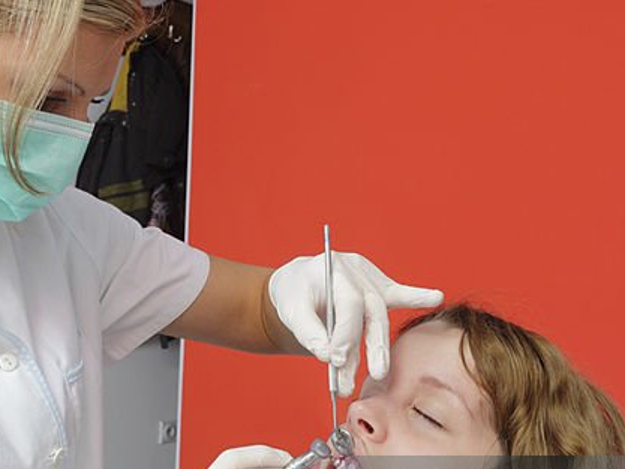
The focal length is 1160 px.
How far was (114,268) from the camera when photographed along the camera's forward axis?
1387 millimetres

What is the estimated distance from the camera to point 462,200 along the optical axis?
265 centimetres

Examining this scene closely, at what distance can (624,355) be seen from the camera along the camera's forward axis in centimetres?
245

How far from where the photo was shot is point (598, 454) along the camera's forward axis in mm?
1385

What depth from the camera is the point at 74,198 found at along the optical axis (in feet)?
4.57

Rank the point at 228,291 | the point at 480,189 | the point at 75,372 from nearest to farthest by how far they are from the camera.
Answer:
1. the point at 75,372
2. the point at 228,291
3. the point at 480,189

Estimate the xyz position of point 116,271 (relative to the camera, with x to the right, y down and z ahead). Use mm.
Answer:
(-238, 45, 1388)

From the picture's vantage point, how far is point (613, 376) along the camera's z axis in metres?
2.47

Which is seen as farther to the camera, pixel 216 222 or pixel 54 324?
pixel 216 222

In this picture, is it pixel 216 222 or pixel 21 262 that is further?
pixel 216 222

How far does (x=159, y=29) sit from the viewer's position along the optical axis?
4.03 metres

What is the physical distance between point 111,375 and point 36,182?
118 inches

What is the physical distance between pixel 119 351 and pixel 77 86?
0.46 metres

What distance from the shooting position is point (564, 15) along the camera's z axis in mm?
2513

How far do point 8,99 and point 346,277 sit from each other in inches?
19.1

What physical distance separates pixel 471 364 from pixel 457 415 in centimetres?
7

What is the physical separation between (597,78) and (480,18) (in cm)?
30

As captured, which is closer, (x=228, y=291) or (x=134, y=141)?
(x=228, y=291)

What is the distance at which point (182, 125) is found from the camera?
3.94m

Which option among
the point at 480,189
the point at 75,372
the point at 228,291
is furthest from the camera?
the point at 480,189

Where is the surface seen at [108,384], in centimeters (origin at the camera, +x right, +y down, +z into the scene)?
(-73, 54, 407)

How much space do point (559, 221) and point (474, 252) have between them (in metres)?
0.21

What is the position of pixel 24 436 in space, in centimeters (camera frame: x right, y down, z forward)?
(-27, 19, 107)
